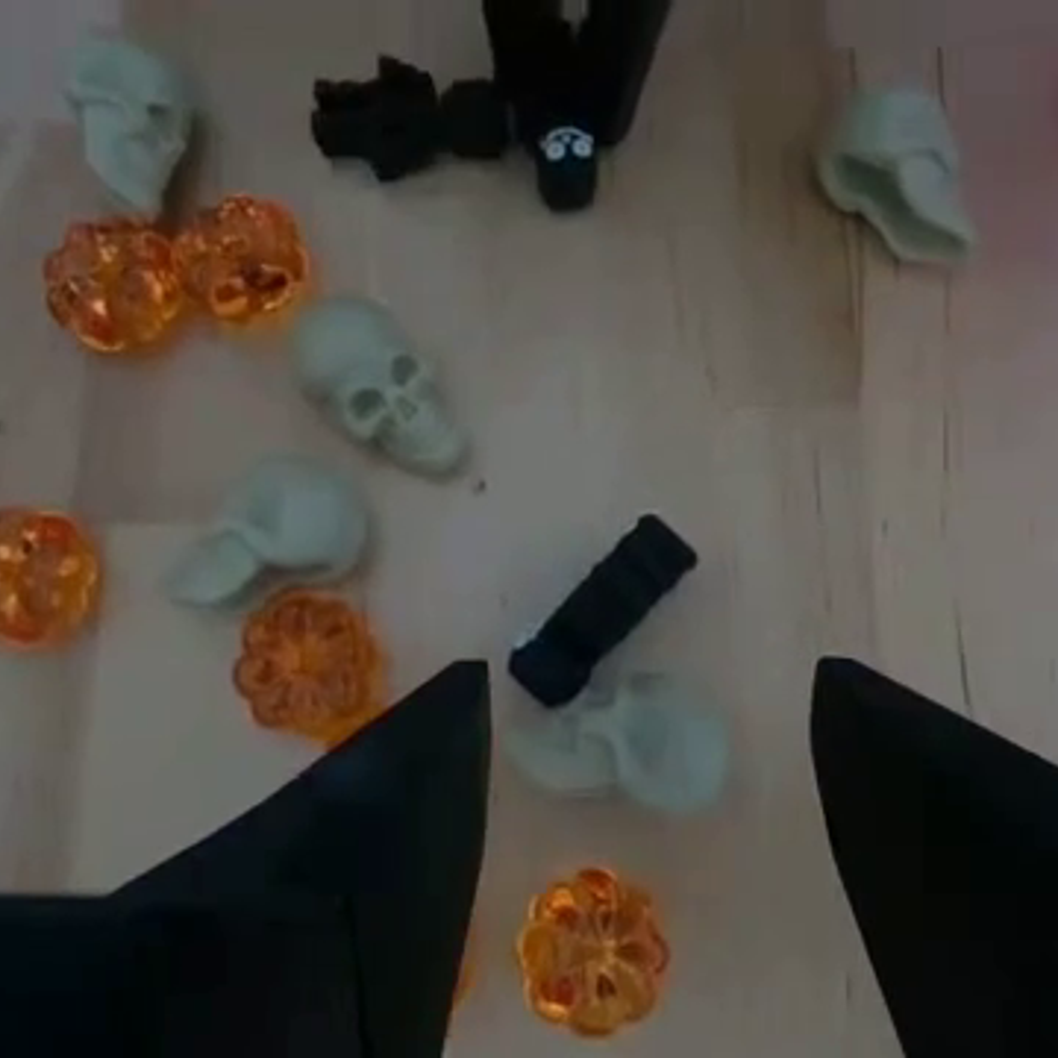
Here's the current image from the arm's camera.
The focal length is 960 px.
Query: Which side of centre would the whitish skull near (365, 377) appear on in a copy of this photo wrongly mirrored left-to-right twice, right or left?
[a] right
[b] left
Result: b
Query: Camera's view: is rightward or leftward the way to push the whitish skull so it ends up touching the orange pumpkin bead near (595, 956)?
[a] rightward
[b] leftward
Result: a
